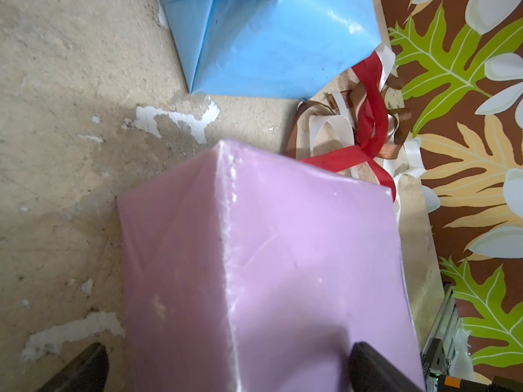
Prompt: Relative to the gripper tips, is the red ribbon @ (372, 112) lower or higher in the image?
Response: In the image, the red ribbon @ (372, 112) appears higher than the gripper tips.

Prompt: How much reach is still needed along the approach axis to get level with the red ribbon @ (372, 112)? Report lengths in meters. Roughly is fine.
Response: 0.25 m ahead.

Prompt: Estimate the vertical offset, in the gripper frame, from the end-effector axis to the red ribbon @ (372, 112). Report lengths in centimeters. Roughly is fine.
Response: It's 6 cm up in the gripper's frame.

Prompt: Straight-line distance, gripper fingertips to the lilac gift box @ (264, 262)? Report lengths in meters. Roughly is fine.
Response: Looks like 0.05 m.

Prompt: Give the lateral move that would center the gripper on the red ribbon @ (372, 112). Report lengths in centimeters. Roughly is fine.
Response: About 17 cm right, I think.

